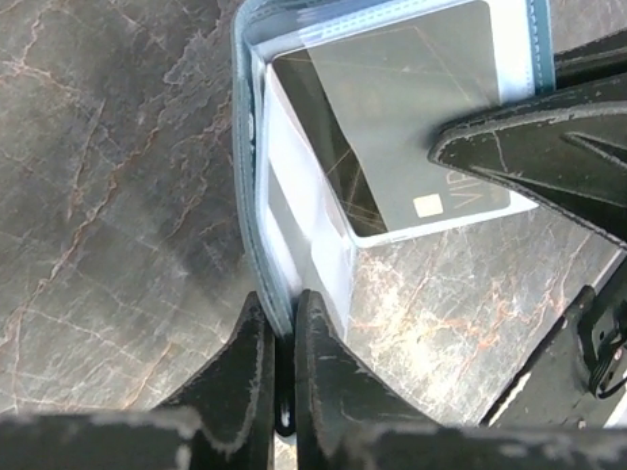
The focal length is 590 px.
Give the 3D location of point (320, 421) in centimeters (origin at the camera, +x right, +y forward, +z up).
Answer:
(0.1, 7.2, -2.3)

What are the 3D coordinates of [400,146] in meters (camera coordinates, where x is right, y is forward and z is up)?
(0.025, 0.172, 0.026)

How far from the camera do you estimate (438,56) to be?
146 millimetres

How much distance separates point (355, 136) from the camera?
167mm

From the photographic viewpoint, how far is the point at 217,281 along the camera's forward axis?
20.6cm

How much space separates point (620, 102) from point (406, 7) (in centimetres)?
6.0

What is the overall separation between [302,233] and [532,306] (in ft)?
0.754

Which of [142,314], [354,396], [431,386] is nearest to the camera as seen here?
[354,396]

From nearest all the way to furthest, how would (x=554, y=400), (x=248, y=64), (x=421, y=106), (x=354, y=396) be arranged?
(x=354, y=396) < (x=248, y=64) < (x=421, y=106) < (x=554, y=400)

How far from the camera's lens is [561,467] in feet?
0.106

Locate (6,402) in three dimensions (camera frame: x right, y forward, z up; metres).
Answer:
(-0.090, 0.168, -0.049)

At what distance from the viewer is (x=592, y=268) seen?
380mm

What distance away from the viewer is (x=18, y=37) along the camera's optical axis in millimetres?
152

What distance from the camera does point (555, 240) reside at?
345 mm

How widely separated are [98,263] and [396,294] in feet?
0.447

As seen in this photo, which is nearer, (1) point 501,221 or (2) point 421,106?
(2) point 421,106

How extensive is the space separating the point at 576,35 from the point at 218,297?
246 millimetres

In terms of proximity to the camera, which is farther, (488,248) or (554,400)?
(554,400)

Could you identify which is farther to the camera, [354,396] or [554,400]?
[554,400]

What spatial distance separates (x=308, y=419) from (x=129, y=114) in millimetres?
130

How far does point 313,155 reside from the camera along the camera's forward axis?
0.168 m

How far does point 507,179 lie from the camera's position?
6.85 inches

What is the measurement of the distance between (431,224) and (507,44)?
7.3 centimetres
